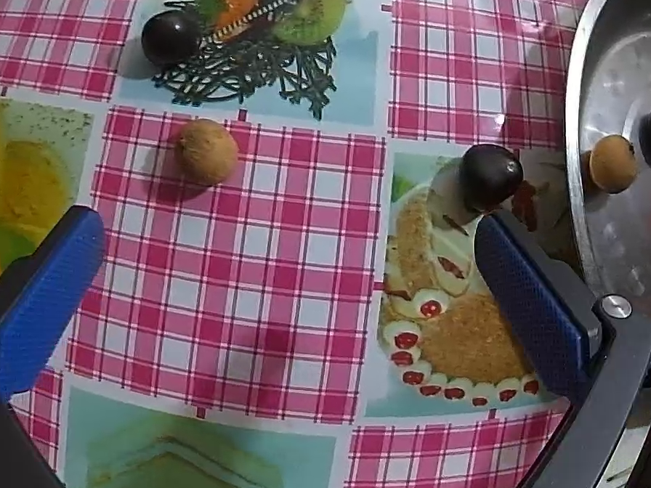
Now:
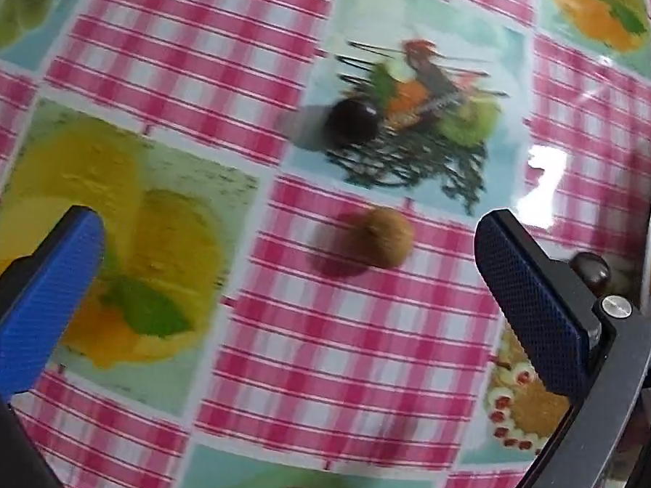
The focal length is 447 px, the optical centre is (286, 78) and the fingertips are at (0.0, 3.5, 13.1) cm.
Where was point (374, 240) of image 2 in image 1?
[184, 153]
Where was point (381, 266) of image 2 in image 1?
[216, 185]
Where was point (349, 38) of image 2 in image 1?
out of view
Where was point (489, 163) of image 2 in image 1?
[339, 60]
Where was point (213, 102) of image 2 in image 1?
[55, 54]
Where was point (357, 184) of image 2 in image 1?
[186, 103]
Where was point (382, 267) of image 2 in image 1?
[218, 186]
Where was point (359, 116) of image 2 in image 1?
[166, 33]
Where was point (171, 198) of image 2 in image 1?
[24, 147]
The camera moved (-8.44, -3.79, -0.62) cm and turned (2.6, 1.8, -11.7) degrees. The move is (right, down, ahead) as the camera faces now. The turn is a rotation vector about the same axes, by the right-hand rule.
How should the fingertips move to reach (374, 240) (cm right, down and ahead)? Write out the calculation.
Same point in image 1: (184, 153)
Lens distortion: small
Without the rotation = (184, 153) rotated by (-2.6, -1.8, 11.7) degrees = (153, 150)
Disparity in x = 153 - 374 = -221 px
Pixels from centre = 153 - 286 = -133 px
Depth = (focal length * move right - pixels from centre * move ahead) / disparity = (447 * (-8.44) - (-133) * (-0.62)) / (-221) = (-3772.68 - 82.46) / (-221) = -3855.14 / (-221) = 17.4 cm
Right of the camera ~ 3.7 cm
Down from the camera ~ 6.7 cm
Offset = (right, down, depth) - fingertips = (3.7, 6.7, 17.4) - (0.0, 3.5, 13.1) = (3.7, 3.2, 4.3) cm
If I closed now, would that point be between the fingertips? no
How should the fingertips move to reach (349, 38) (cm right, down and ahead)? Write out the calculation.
Same point in image 1: out of view, so can't triangulate
Depth ~ 22.6 cm
Right of the camera = (x - centre x) * depth / focal length = (349 - 286) * 22.6 / 447 = 3.2 cm
Down from the camera = (y - centre y) * depth / focal length = (38 - 78) * 22.6 / 447 = -2.0 cm
Offset = (right, down, depth) - fingertips = (3.2, -2.0, 22.6) - (0.0, 3.5, 13.1) = (3.2, -5.5, 9.5) cm
If I closed now, would that point be between the fingertips? no
